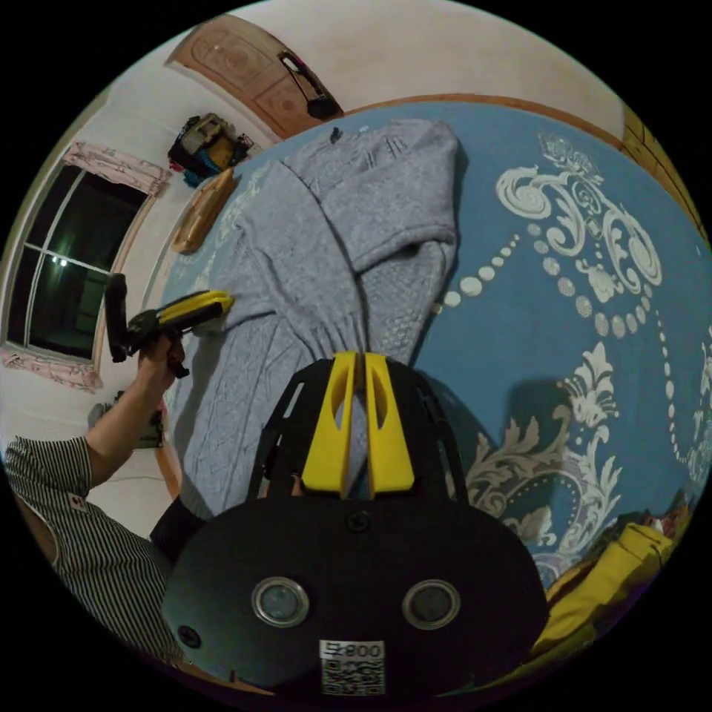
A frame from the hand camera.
- Please compare the spot at <313, 188> and the spot at <442, 222> and say which is nearer to the camera.
- The spot at <442, 222>
- Which is more close to camera, the spot at <199, 367> or the spot at <481, 268>?
- The spot at <481, 268>
- What's the distance to the spot at <333, 277> from the camera position?
- 26.5 cm
- Is the camera closer to the spot at <218, 297> than to the spot at <383, 319>?
- No
- Give an estimate of the distance between the spot at <218, 297> and the spot at <199, 367>.
- 21.1 cm
- Tell me how far it is between the spot at <481, 268> and the spot at <333, 277>.
- 18.7 cm
